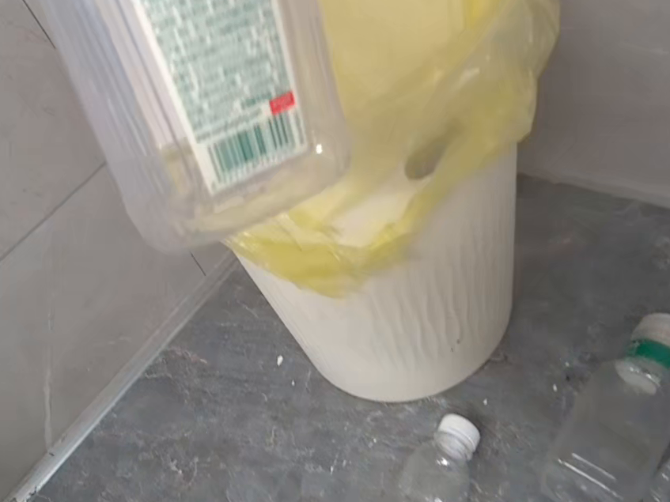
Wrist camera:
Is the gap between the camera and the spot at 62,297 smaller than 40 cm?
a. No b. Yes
a. No
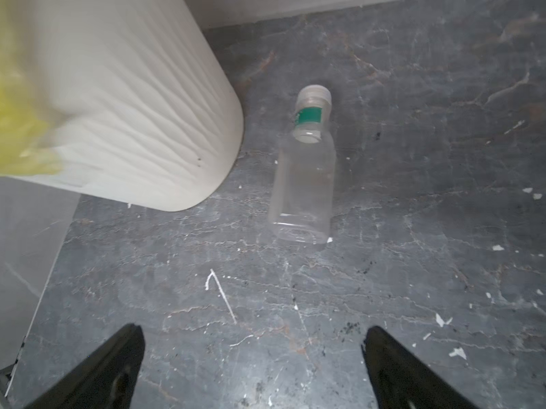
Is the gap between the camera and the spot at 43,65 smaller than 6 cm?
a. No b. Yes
a. No
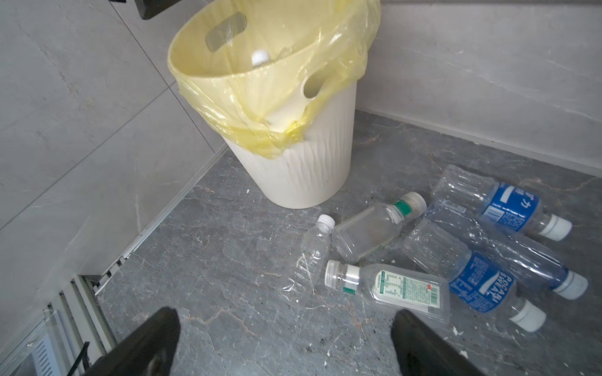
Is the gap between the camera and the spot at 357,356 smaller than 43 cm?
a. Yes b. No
a. Yes
